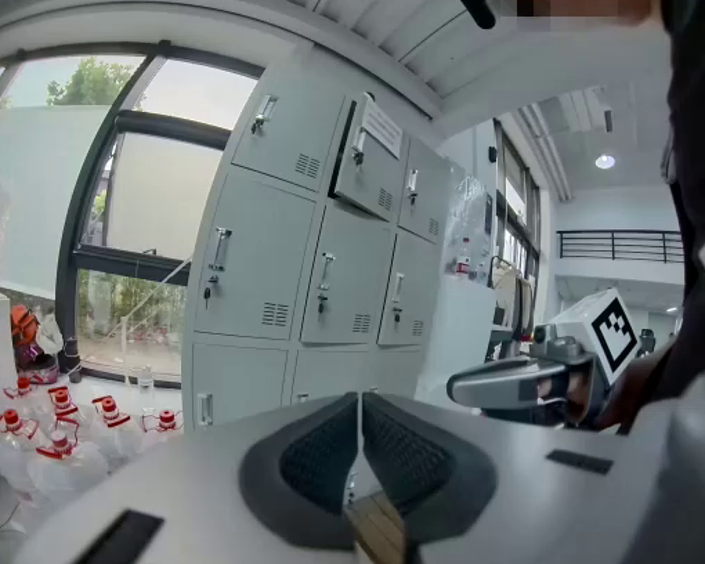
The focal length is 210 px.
(1) From the camera's point of view, is the spot at pixel [389, 373] or the spot at pixel [541, 245] farther away?
Solution: the spot at pixel [541, 245]
(2) From the camera's point of view, is the spot at pixel [448, 311] or the spot at pixel [402, 438] farther away?
Solution: the spot at pixel [448, 311]
(3) From the camera's point of view, is the spot at pixel [256, 326] or the spot at pixel [367, 302] farther away?
Solution: the spot at pixel [367, 302]
(4) What's the straight distance from the spot at pixel [367, 302] over to the spot at pixel [389, 373]?
Solution: 31.9 cm
